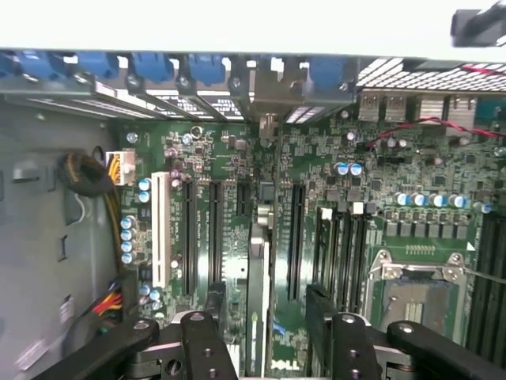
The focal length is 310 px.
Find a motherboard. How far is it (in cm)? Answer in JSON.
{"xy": [376, 222], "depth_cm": 23.5}
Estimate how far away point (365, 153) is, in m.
0.228
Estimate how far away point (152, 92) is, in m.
0.125
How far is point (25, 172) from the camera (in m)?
0.154
